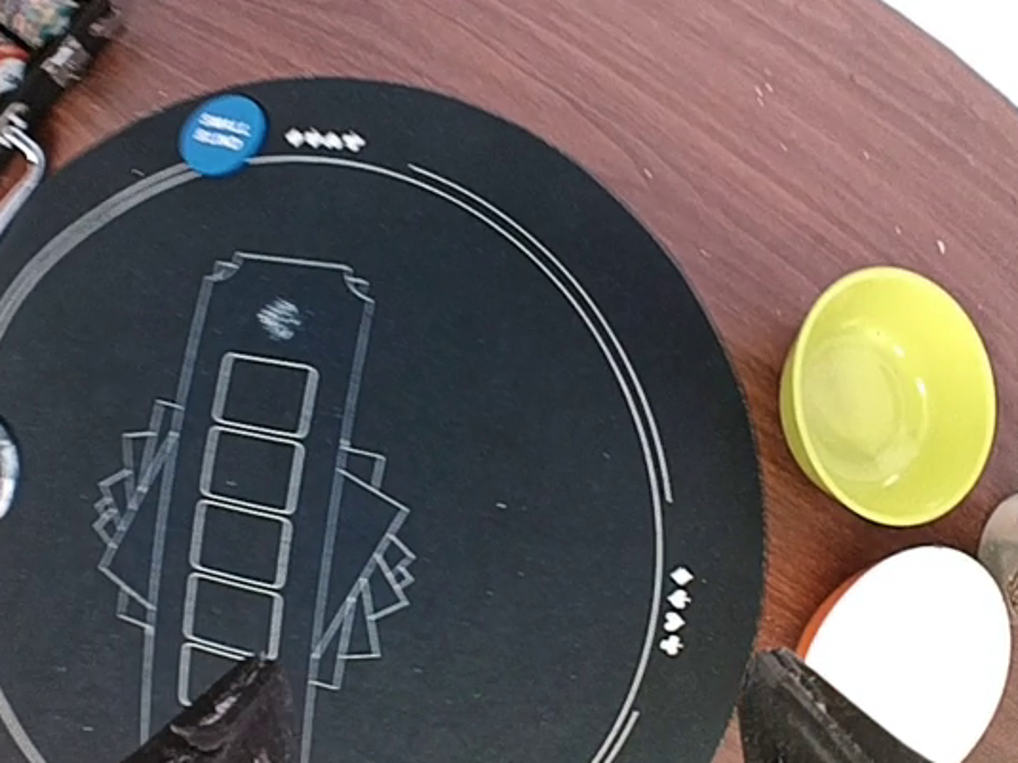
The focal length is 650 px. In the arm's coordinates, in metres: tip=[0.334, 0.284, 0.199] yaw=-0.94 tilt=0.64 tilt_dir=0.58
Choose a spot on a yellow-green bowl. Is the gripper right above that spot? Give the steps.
Yellow-green bowl: pixel (889, 400)
Where the gripper would land: (502, 571)
Offset right in the picture ≈ 0.194 m
Offset up in the picture ≈ 0.069 m
Picture right, in the arm's axes = (cos(yaw), sin(yaw)) = (cos(-0.94), sin(-0.94)) = (0.590, -0.808)
Picture up, in the arm's axes = (-sin(yaw), cos(yaw)) = (0.808, 0.590)
Move = offset right · picture right + offset up · picture up = 0.194 · (0.590, -0.808) + 0.069 · (0.808, 0.590) = (0.170, -0.116) m
Target = tip + move = (0.334, 0.284) + (0.170, -0.116) = (0.504, 0.168) m
Length of the move = √(0.170² + (-0.116)²) = 0.206 m
Lined up (within 0.02 m)? 0.206 ≥ 0.02, so no
